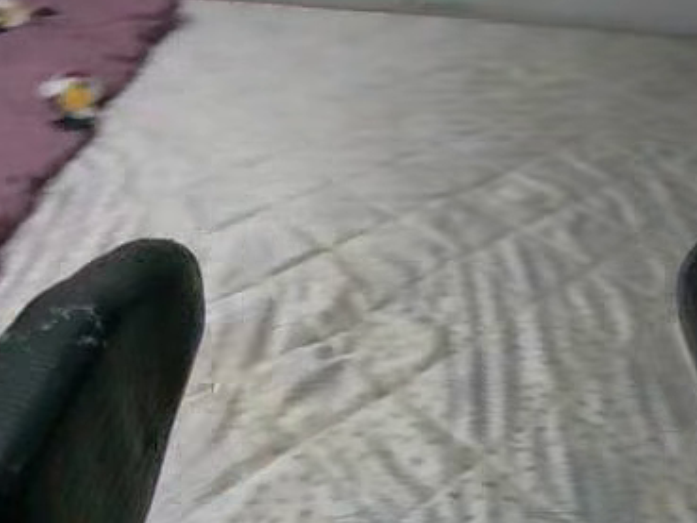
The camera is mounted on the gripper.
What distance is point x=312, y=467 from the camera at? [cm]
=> 55.4 centimetres
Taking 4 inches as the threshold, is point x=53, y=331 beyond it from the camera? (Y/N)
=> N
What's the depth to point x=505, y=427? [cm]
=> 58.7 centimetres
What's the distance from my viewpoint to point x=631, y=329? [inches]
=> 27.0 inches
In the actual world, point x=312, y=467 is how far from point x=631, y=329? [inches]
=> 12.7 inches
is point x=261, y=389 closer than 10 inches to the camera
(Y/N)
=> N
